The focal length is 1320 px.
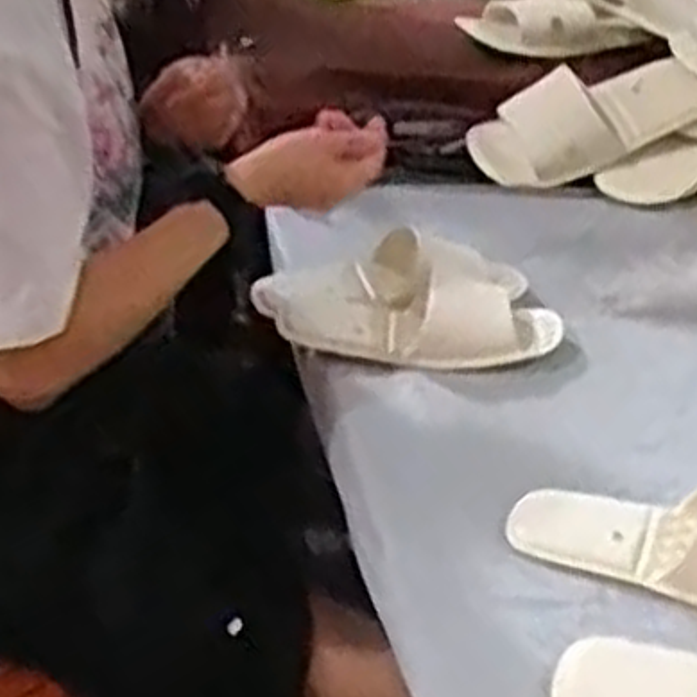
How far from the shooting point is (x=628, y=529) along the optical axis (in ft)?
2.902

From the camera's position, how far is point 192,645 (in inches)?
48.86

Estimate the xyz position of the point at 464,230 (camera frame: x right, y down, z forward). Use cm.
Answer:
(12.2, -12.2, 138.1)

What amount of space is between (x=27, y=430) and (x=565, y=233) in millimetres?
584

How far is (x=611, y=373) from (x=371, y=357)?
0.204m

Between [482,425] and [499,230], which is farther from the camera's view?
[499,230]

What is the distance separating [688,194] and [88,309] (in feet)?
2.713

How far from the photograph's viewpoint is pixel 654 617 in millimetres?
827

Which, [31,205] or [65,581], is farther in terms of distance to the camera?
[65,581]

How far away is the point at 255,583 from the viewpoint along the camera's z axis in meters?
1.237

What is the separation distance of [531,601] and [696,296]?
18.89 inches

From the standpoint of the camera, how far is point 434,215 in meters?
1.426

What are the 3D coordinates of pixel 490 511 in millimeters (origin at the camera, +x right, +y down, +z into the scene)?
(101, 116, 932)

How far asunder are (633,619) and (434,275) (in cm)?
41.0

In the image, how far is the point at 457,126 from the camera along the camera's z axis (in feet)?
5.297

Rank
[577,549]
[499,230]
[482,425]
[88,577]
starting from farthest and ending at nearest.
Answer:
1. [499,230]
2. [88,577]
3. [482,425]
4. [577,549]

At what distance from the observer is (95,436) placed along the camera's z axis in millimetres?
1168

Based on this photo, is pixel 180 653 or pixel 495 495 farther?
pixel 180 653

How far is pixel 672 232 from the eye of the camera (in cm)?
138.7

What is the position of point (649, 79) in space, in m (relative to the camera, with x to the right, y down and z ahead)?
(0.366, -0.325, 1.602)

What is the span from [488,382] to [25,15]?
0.443 meters

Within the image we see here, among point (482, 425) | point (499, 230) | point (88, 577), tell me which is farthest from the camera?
point (499, 230)

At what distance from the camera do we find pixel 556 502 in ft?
3.012
